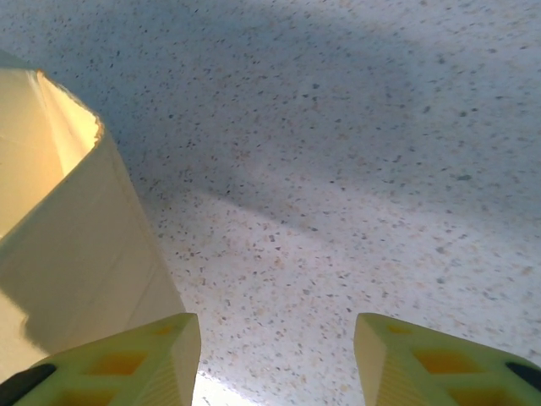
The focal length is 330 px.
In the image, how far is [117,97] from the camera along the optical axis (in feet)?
0.873

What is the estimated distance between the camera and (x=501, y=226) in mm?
183

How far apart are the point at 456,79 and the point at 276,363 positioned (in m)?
0.207

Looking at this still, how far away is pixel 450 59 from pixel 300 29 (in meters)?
0.100

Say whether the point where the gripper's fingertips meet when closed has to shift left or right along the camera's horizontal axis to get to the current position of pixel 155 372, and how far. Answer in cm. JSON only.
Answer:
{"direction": "left", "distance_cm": 2.3}

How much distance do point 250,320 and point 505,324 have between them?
0.146 meters

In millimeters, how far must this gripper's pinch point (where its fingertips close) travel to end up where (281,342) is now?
125

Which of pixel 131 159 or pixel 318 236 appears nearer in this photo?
pixel 318 236

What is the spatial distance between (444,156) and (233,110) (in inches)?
5.56

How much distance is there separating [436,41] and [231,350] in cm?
23.6

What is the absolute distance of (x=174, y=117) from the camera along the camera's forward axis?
24.9 cm

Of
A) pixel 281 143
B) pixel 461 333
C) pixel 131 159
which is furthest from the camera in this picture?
pixel 131 159

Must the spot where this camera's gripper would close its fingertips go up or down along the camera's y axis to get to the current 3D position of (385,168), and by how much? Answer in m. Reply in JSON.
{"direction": "up", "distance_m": 0.058}

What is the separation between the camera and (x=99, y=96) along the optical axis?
0.271 metres

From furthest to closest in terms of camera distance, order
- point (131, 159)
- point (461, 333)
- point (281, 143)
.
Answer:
1. point (131, 159)
2. point (281, 143)
3. point (461, 333)

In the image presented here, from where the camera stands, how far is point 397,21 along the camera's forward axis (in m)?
0.213

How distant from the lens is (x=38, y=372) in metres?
0.061

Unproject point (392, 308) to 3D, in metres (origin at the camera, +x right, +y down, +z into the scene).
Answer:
(0.071, 0.060, 0.193)

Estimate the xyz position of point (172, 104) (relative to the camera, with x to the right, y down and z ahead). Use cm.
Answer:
(-7.6, -7.8, 25.1)

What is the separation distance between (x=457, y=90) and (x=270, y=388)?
0.709 ft

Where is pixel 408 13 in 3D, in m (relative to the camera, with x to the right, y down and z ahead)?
(0.089, -0.124, 0.212)

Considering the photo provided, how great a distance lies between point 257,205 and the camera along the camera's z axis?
0.223 metres

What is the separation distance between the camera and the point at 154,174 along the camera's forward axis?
9.75 inches

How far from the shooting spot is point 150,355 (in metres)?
0.067

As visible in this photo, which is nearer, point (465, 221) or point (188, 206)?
point (465, 221)

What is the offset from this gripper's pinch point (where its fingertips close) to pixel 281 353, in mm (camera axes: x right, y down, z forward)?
(5, 58, 113)

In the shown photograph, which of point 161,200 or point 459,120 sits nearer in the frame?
point 459,120
